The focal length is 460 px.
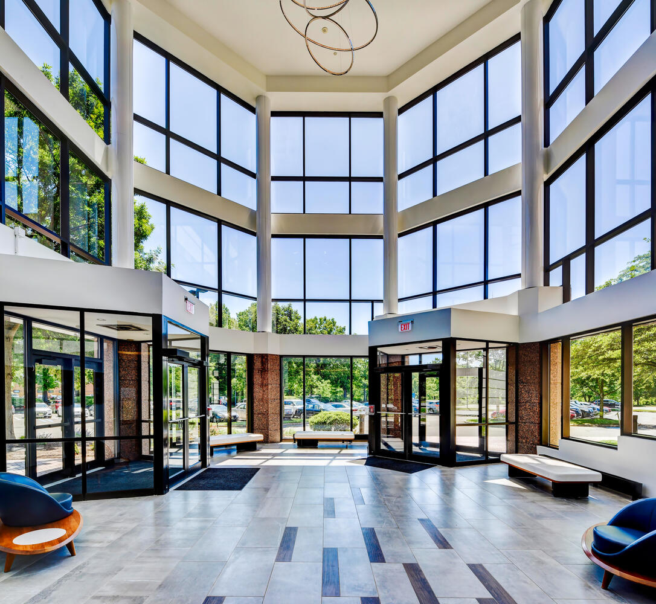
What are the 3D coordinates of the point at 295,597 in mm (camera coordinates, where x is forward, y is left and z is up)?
(4125, 290, -2650)

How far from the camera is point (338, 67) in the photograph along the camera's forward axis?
47.8ft

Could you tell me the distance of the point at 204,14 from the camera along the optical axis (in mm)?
12375

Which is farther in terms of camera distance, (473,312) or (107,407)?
(473,312)

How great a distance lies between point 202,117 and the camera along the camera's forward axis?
13.9 m

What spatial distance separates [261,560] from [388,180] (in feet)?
39.5

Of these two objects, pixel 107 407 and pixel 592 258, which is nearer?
pixel 107 407

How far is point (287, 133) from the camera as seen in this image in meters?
15.8

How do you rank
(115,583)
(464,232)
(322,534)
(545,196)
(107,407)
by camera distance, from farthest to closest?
(464,232)
(545,196)
(107,407)
(322,534)
(115,583)

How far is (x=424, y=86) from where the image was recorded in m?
14.6

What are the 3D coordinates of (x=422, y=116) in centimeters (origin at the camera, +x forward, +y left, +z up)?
(1484, -305, 600)

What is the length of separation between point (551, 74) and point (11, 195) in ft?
39.0

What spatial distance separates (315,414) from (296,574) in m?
10.2

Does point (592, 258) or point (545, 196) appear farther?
point (545, 196)

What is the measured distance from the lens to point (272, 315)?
1505cm

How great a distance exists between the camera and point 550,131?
1123 cm

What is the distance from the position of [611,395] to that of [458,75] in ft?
33.8

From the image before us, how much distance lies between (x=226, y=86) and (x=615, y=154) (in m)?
11.3

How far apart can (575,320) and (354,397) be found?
7544mm

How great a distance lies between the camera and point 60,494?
5.46m

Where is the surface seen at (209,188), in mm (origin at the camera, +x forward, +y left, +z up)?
(13922, 3580, 3451)

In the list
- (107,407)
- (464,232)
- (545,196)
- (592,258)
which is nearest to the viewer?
(107,407)

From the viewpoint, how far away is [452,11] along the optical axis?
1226 centimetres
